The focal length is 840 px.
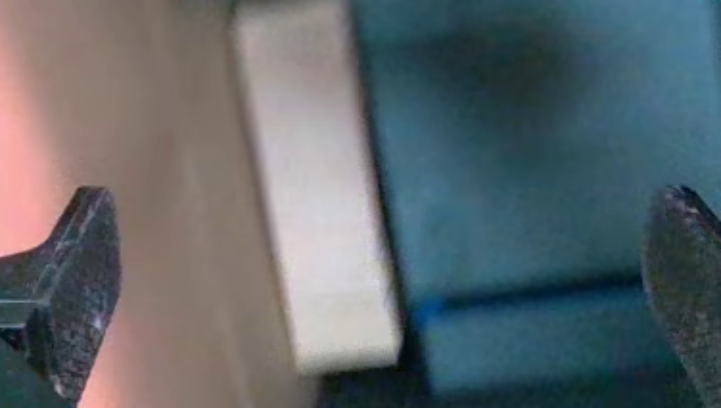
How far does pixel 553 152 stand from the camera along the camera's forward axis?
1.433ft

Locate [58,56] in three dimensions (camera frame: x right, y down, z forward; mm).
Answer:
(-95, -46, 255)

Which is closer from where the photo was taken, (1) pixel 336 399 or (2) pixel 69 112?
(2) pixel 69 112

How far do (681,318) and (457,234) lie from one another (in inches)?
12.17

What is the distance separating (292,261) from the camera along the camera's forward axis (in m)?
0.43

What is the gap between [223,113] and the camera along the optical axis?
1.261ft

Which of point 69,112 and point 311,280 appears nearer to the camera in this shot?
point 69,112

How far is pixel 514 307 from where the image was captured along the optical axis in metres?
0.45

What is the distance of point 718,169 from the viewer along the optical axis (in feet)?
1.40

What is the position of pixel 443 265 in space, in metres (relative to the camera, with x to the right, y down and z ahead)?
(0.045, 0.033, 0.461)

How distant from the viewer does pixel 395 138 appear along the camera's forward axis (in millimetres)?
445

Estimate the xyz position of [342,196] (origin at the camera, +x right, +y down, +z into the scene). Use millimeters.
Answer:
(-10, -4, 430)

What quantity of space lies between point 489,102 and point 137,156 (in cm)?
20.4

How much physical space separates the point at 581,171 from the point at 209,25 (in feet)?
0.67

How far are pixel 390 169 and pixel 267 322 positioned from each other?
10.6 cm

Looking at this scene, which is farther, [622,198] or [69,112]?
[622,198]

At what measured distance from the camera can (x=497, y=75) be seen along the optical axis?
0.43m

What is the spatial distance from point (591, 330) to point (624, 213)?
0.06 m

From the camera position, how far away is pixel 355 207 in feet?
1.42

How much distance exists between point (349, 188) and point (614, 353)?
0.16 meters

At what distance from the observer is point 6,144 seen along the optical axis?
226 millimetres
